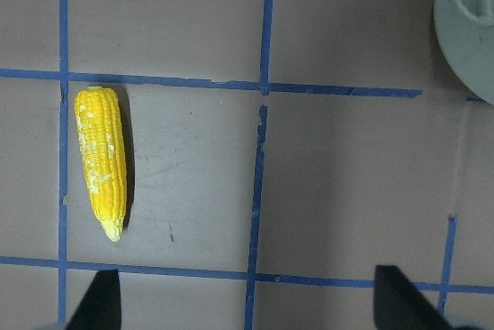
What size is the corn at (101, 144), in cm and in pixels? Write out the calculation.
Real span ≈ 18.0 cm
Edge pixels: (93, 87), (115, 240)
Span in the image = sqrt((115 - 93)^2 + (240 - 87)^2) = 155 px
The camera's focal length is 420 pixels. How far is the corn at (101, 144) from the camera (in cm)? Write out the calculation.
Depth = focal length * real span / span in the image = 420 * 18.0 / 155 = 48.8 cm
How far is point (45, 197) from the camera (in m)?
0.516
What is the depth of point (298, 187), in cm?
50.5
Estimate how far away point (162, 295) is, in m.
0.531
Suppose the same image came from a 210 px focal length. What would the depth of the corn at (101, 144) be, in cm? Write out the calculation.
Depth = focal length * real span / span in the image = 210 * 18.0 / 155 = 24.4 cm
